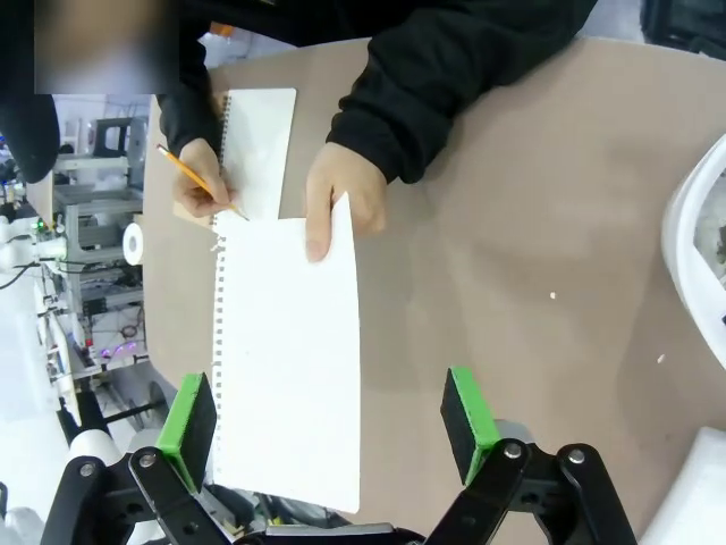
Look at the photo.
Looking at this photo, what's the depth of the spiral notebook at pixel column 258, row 148, in centimetres? Digits only.
Answer:
50.0
How far is the spot at pixel column 293, row 502 from me, looking through this camera, in centimetres? Digits only.
Answer:
81.0
What is the range offset of the spot at pixel column 347, row 283 behind the spot at pixel column 454, row 521, in centimetres? Digits only.
Answer:
20.0
Any idea how far the spiral notebook at pixel column 258, row 148 is from the spot at pixel column 293, row 502, in centimetres? Digits only.
Answer:
72.6
Say how far the spot at pixel column 74, row 469 is from the spot at pixel column 516, row 459. Use centimetres. Digits only.
Answer:
11.0
